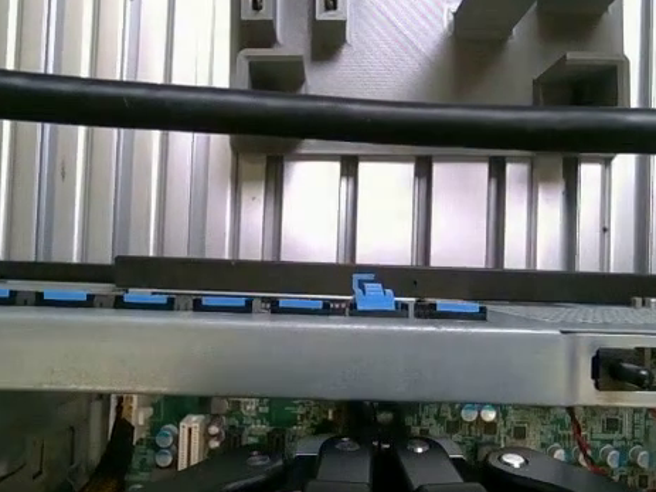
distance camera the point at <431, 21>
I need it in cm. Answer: 29.4 cm.
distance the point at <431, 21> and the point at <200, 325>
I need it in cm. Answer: 23.5 cm.
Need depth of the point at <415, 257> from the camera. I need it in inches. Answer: 11.6 in.
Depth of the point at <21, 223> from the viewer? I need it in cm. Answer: 28.9 cm.
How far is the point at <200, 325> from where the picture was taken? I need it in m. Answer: 0.120 m.
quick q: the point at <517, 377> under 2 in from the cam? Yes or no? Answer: No.
